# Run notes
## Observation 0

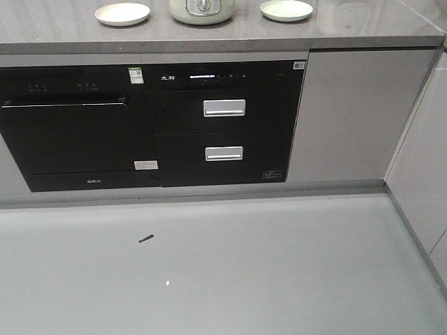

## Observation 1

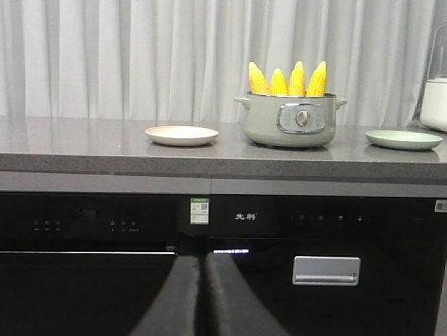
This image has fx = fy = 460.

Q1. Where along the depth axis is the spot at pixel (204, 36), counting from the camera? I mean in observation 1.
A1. 160.9 centimetres

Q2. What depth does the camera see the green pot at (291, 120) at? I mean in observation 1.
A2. 114.0 centimetres

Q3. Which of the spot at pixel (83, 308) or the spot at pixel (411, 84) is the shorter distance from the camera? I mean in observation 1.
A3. The spot at pixel (83, 308)

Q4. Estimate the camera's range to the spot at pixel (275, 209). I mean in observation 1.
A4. 111.0 centimetres

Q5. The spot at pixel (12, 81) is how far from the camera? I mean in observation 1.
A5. 162.1 centimetres

